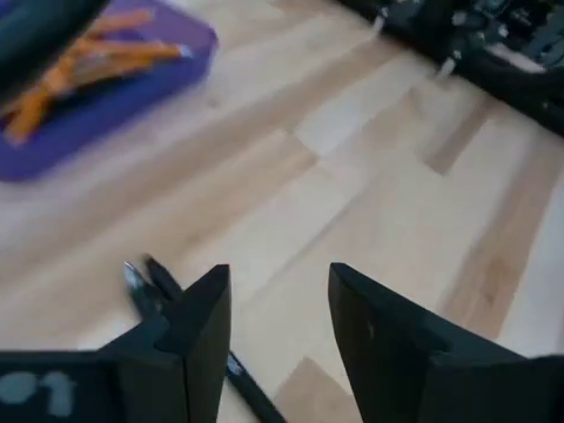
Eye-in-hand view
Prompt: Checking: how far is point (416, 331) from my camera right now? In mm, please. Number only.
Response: 69

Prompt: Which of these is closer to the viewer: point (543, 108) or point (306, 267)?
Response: point (306, 267)

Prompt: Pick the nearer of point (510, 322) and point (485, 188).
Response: point (510, 322)

